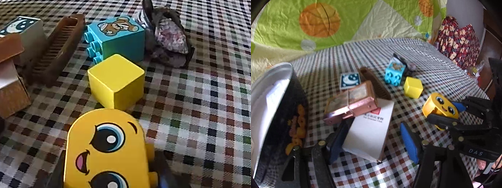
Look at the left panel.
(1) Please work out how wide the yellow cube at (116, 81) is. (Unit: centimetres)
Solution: Approx. 3.8 cm.
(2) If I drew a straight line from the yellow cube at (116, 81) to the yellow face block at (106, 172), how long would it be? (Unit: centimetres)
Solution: Approx. 6.6 cm.
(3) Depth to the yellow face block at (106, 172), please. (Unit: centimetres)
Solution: Approx. 9.3 cm.
